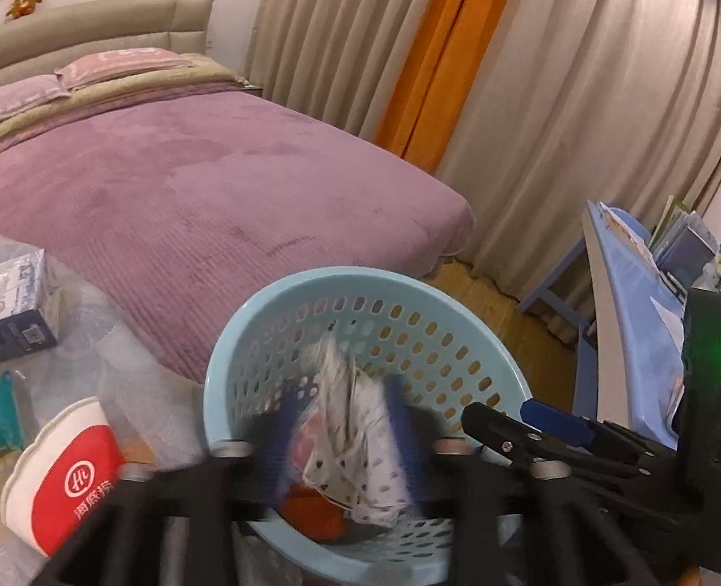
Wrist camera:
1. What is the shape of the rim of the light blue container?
The rim is round.
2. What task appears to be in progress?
Handling cloth items in a basket.
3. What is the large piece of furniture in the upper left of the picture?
It is a bed with a pinkish-purple cover.
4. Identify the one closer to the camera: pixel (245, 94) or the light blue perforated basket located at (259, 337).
the light blue perforated basket located at (259, 337)
